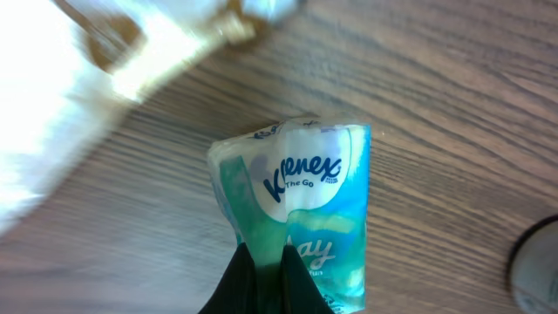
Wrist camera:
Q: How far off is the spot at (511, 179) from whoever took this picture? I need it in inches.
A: ~6.0 inches.
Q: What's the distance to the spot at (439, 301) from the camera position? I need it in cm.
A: ~16.8 centimetres.
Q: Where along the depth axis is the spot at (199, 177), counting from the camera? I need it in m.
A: ~0.141 metres.
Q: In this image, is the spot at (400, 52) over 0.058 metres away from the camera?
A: Yes.
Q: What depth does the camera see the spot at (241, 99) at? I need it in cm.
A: ~13.4 centimetres.
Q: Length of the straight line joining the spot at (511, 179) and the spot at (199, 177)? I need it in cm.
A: ~16.7 centimetres.
